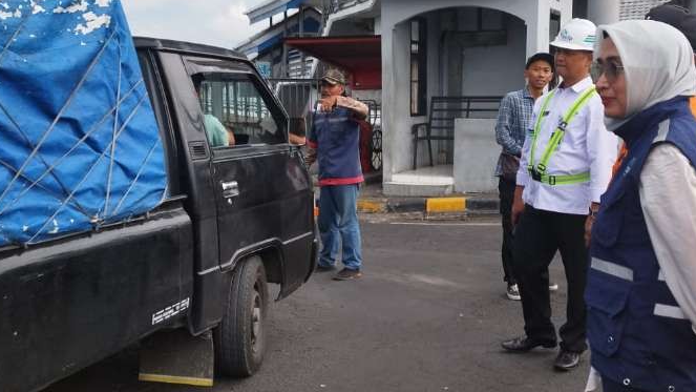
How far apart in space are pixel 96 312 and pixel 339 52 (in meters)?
12.0

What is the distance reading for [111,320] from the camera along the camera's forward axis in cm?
309

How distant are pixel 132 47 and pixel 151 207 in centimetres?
74

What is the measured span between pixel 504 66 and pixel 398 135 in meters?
2.47

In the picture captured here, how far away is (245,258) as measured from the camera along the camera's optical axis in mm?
4234

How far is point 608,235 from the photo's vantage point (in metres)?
2.10

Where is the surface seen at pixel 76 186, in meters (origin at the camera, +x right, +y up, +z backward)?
(-1.07, 0.04, -2.99)

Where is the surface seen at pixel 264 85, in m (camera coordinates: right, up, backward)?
(-0.54, 0.72, -4.82)

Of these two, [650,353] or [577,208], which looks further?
[577,208]

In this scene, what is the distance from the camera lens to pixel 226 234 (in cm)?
389

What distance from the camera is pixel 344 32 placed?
892 inches

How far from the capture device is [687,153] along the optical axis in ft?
6.28

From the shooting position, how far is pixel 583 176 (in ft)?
13.1

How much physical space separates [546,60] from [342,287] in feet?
8.47

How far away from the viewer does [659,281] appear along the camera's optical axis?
6.39ft

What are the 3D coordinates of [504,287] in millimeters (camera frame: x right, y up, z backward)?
(1347, -785, -6224)

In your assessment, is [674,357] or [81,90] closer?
[674,357]

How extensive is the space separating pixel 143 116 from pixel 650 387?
2.50 m

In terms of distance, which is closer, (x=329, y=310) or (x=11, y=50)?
(x=11, y=50)

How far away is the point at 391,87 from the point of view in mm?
11267

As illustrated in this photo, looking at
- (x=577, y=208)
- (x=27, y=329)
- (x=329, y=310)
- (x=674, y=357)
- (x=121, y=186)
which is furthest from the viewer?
(x=329, y=310)

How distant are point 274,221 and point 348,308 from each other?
4.99 feet

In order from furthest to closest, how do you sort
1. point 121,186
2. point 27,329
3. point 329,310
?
point 329,310 → point 121,186 → point 27,329
